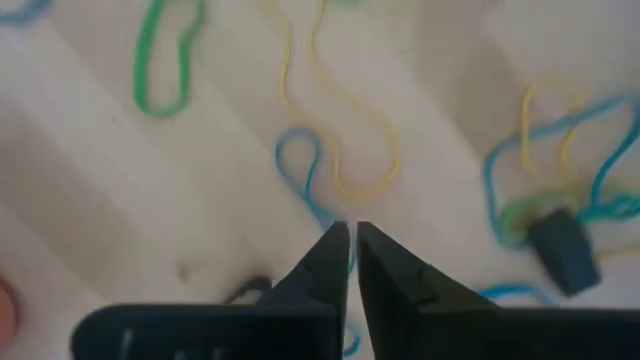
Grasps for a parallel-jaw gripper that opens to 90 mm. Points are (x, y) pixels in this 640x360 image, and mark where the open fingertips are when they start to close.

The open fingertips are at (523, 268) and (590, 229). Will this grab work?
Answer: Yes

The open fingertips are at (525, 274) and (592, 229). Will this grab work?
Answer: Yes

